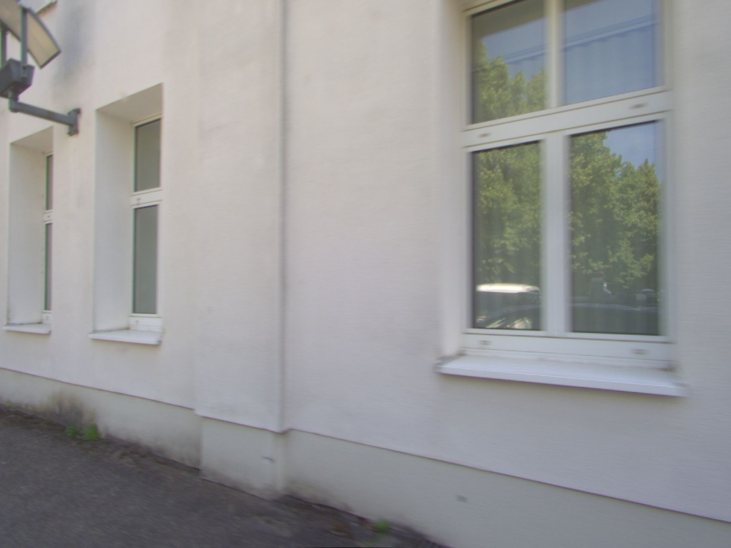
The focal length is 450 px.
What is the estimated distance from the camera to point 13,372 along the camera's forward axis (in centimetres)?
546

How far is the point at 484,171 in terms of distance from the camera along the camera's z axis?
3.41 m

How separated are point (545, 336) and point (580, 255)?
19.6 inches

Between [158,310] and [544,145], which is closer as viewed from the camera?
[544,145]

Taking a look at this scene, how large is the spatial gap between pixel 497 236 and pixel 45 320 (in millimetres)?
5852

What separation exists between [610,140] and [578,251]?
32.6 inches

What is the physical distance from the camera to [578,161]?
2961 mm

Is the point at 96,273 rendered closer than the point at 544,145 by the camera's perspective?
No

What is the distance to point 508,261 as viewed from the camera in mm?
3291

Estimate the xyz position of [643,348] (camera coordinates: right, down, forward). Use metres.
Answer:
(1.50, 0.39, 2.48)

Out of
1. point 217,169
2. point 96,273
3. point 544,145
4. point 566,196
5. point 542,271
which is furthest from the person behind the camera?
point 96,273

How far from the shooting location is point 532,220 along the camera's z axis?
3262 mm

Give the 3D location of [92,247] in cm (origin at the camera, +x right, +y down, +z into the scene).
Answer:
(-284, -26, 457)

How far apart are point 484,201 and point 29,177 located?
588 cm

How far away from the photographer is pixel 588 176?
309cm

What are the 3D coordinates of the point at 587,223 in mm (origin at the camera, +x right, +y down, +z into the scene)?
(1469, -325, 3046)

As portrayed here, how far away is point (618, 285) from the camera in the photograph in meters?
2.95

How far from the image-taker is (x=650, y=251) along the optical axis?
2.91 metres

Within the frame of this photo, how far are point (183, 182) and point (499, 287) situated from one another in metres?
2.76

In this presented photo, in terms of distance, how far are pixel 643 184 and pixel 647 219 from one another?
22 centimetres

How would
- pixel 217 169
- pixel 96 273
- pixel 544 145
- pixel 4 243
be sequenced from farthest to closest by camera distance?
1. pixel 4 243
2. pixel 96 273
3. pixel 217 169
4. pixel 544 145

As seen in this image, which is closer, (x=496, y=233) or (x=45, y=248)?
(x=496, y=233)

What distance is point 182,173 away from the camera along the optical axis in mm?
3873
